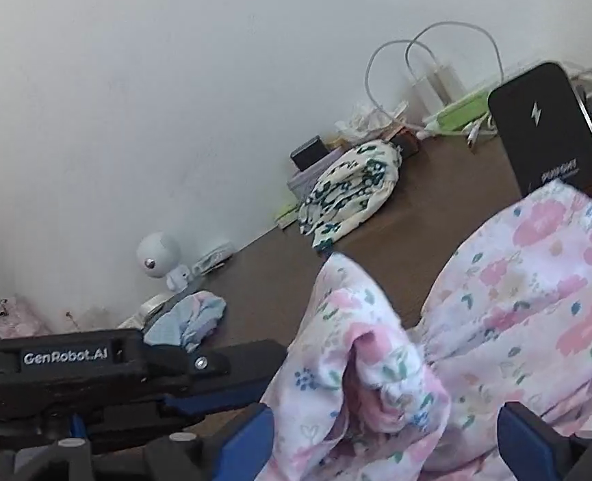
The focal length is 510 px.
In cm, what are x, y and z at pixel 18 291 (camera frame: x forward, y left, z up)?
(115.2, 70.9, -11.0)

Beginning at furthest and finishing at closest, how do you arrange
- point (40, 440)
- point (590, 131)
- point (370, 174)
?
point (370, 174) > point (590, 131) > point (40, 440)

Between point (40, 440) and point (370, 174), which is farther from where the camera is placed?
point (370, 174)

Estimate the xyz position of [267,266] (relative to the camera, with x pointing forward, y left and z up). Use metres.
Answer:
(0.725, 0.041, -0.036)

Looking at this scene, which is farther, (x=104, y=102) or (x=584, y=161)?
(x=104, y=102)

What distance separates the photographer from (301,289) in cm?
53.5

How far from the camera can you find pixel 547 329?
0.180 metres

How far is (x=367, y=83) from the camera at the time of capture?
812 millimetres

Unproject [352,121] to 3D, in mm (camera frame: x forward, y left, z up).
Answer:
(789, -85, 188)

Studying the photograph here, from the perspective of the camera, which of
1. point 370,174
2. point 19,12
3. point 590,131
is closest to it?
point 590,131

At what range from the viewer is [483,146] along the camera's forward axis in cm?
56.3

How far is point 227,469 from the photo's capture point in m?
0.102

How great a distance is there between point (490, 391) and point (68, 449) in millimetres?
158

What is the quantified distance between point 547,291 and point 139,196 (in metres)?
0.893

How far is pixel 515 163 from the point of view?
0.316 m

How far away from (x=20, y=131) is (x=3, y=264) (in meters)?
0.347

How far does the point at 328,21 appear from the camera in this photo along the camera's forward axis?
785 mm

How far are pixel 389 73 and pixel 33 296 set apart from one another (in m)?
0.958

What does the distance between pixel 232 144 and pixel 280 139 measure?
0.090m

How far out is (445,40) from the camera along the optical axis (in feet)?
2.475

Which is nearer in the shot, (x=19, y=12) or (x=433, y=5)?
(x=433, y=5)

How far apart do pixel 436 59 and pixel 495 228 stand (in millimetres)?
606

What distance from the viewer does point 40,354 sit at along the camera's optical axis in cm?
17.6
